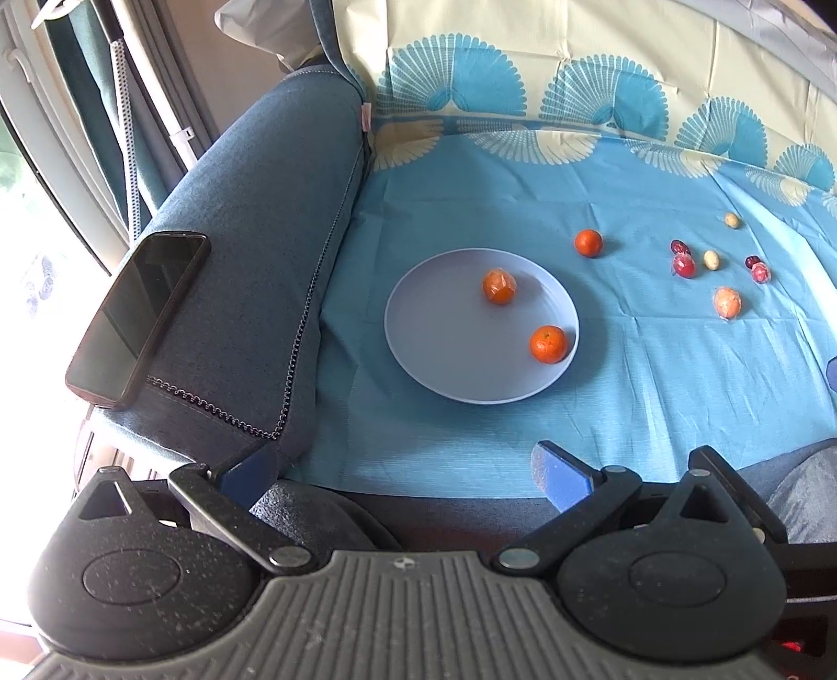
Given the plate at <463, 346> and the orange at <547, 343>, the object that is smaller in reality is the orange.
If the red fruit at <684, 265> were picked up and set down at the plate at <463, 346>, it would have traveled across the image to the left.
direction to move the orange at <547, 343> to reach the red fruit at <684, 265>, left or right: right
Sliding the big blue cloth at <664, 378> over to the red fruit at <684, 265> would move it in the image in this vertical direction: up.
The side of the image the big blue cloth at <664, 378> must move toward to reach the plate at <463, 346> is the left.
